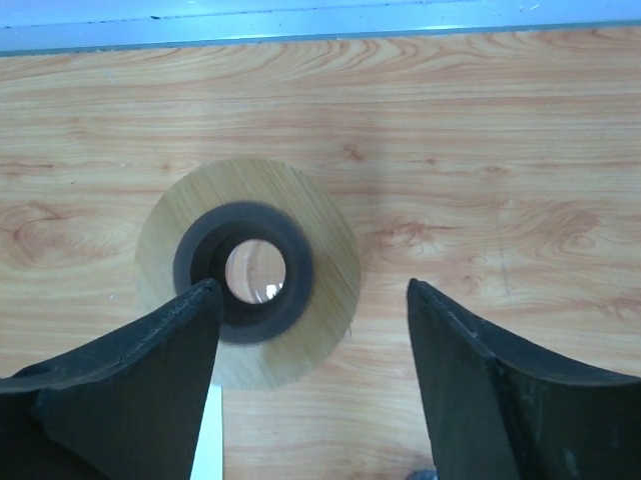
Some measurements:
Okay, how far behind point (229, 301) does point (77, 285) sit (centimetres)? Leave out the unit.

15

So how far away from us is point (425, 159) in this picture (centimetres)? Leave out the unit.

32

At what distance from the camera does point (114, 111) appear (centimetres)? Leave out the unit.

35

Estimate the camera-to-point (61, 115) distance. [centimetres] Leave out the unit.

35

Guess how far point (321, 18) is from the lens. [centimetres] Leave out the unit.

33

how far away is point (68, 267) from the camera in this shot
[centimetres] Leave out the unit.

35

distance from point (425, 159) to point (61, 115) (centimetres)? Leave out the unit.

30

